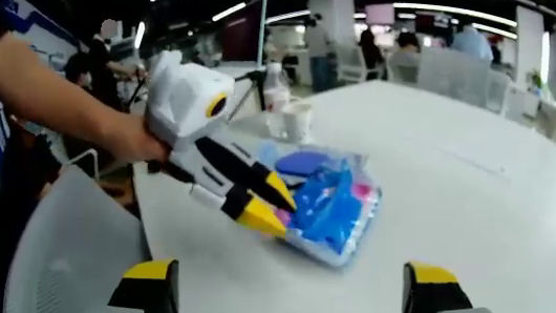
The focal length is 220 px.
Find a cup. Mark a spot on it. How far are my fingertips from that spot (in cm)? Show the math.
Where the fingertips would meet: pixel (305, 256), depth ≈ 12.8 cm
Cup: pixel (296, 115), depth ≈ 43.9 cm
Ahead = object depth - fingertip depth = 43.9 - 12.8 = 31.1 cm
Right of the fingertips ≈ 0.8 cm
Down from the fingertips ≈ -15.7 cm
Distance = √(ahead² + right² + down²) = √(31.1² + 0.8² + (-15.7)²) = 34.8 cm
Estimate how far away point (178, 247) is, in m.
0.270
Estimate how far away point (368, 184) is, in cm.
28.7
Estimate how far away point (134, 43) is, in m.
3.047
